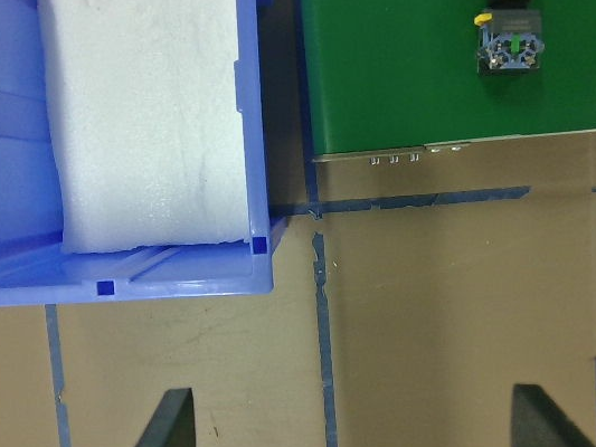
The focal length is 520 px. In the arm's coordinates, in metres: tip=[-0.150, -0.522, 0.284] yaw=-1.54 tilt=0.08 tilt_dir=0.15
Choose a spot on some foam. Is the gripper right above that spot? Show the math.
Foam: at (138, 16)
Going straight down, the gripper lands at: (329, 269)
Gap right in the image ≈ -0.147 m
Gap up in the image ≈ 0.208 m
Image right, in the arm's axes = (cos(yaw), sin(yaw)) = (cos(-1.54), sin(-1.54)) = (0.031, -1.000)
Image up, in the arm's axes = (-sin(yaw), cos(yaw)) = (1.000, 0.031)
Move = gap right × image right + gap up × image up = -0.147 × (0.031, -1.000) + 0.208 × (1.000, 0.031) = (0.203, 0.153) m
New position = tip + move = (-0.150, -0.522) + (0.203, 0.153) = (0.053, -0.369) m
Distance to move = √(0.203² + 0.153²) = 0.254 m
Lined up (within 0.02 m)? 0.254 ≥ 0.02, so no
